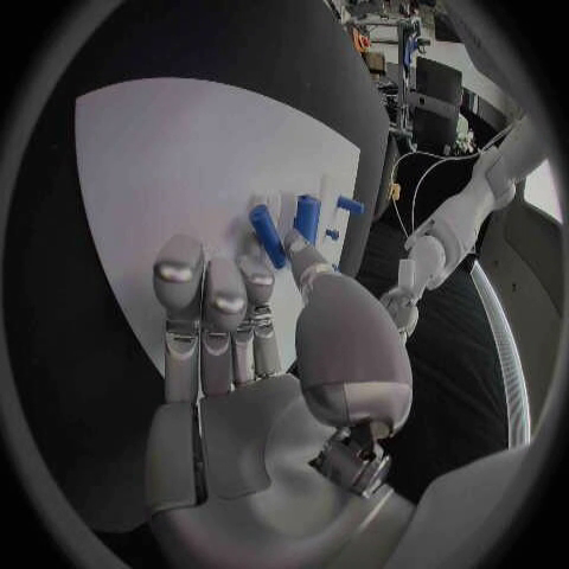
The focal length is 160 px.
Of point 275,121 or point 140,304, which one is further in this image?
point 275,121

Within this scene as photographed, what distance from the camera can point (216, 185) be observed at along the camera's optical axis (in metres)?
0.097

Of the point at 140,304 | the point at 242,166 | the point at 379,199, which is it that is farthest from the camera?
the point at 379,199

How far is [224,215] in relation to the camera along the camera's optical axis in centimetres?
11.1

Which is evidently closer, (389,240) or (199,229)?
(199,229)

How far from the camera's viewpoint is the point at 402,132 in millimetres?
670

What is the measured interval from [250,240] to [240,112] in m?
0.085

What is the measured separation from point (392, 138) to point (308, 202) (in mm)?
1345

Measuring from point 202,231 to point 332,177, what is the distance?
19.2cm

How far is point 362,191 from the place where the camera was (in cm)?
35.9

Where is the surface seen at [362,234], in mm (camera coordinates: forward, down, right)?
(528, -145, 300)

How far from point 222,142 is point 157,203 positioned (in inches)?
2.07

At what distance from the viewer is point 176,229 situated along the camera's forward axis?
87 mm

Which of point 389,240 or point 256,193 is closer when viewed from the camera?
point 256,193

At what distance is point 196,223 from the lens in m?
0.097

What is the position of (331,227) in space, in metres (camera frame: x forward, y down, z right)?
(0.258, -0.078, 0.088)

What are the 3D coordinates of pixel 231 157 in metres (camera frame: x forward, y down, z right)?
(0.096, -0.072, -0.034)

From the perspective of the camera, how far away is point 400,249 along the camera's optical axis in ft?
5.837

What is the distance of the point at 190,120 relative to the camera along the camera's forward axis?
2.60 inches

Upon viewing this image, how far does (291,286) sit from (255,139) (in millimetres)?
157

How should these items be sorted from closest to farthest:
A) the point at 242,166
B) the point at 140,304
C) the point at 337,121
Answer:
the point at 140,304
the point at 242,166
the point at 337,121

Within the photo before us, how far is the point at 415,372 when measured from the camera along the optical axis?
750 millimetres
